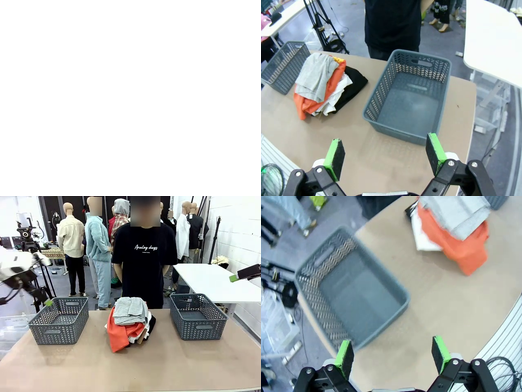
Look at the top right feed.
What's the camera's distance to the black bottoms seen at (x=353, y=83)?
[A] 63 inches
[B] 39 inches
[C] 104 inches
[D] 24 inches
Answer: D
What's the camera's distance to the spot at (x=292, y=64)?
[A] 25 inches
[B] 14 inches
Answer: A
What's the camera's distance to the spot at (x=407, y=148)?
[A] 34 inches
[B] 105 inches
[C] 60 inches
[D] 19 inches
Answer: D
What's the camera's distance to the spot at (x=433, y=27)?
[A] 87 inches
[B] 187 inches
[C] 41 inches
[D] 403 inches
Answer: A
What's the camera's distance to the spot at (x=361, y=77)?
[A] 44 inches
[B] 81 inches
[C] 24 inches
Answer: C
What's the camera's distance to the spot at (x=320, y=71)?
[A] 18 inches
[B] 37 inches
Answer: A
